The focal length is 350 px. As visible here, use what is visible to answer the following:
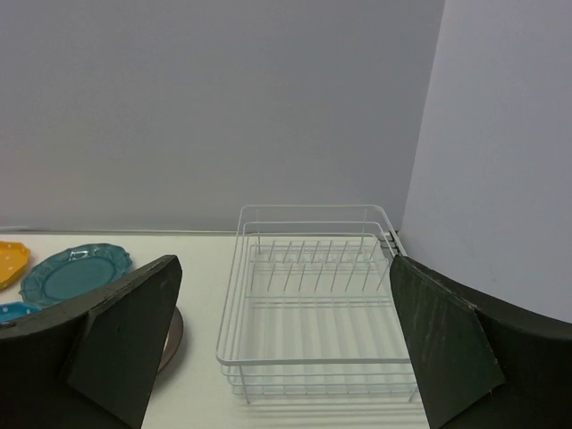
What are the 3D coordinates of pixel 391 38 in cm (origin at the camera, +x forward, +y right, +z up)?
(67.1, 20.8, 33.5)

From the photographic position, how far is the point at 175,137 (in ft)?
2.555

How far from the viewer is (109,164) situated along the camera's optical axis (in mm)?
814

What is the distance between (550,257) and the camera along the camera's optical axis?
0.393 metres

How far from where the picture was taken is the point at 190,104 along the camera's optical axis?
0.740 m

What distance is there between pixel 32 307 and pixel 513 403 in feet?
2.528

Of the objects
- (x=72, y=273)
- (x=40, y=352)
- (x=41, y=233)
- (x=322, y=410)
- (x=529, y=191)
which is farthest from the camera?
(x=41, y=233)

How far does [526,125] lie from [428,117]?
0.992ft

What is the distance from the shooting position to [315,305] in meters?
0.655

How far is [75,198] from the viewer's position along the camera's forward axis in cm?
86.3

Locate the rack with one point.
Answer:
(308, 358)

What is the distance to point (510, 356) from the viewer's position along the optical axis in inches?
2.67

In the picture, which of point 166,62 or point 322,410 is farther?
point 166,62

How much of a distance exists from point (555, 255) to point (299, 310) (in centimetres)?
39.7

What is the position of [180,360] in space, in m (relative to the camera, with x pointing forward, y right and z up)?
(0.555, -0.162, -0.234)

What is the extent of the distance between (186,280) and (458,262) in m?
0.518

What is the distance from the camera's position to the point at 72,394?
0.076m

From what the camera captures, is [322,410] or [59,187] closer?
[322,410]
